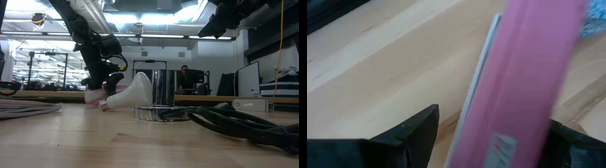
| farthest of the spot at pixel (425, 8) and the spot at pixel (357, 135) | spot at pixel (425, 8) |
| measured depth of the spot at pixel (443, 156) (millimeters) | 101 |
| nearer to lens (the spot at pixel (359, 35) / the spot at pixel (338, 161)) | spot at pixel (338, 161) |
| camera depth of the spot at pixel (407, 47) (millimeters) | 116 |
